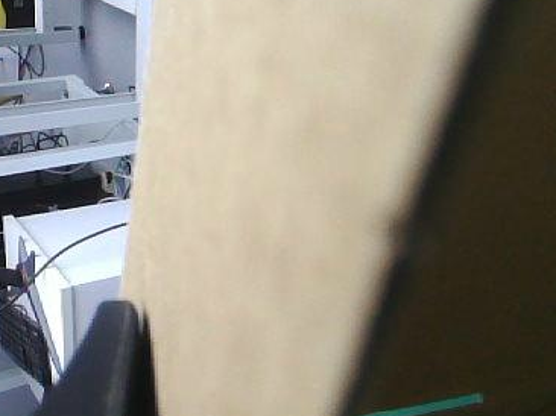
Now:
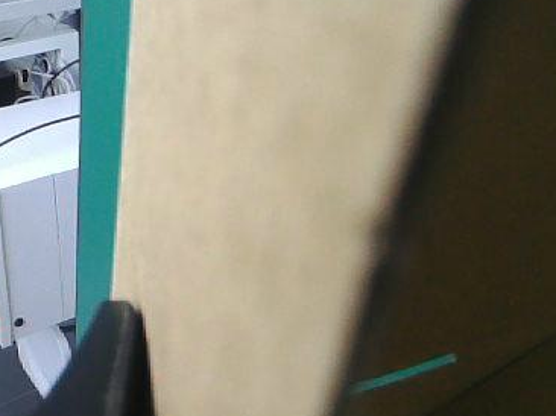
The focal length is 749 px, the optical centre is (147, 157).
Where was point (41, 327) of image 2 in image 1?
out of view
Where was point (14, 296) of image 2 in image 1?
hidden
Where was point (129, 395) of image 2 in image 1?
on the gripper
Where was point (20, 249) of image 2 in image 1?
hidden
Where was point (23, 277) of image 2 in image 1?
hidden
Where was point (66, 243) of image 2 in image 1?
hidden
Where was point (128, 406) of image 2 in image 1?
on the gripper
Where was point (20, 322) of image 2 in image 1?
out of view
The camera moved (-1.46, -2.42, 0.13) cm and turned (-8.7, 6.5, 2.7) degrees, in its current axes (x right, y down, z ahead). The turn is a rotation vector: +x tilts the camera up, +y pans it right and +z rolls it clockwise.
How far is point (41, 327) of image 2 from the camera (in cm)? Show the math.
Same point in image 1: out of view, so can't triangulate
Estimated depth ~ 171.9 cm
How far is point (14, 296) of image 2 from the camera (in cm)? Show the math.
Same point in image 1: hidden, so can't triangulate
Estimated depth ~ 164.0 cm
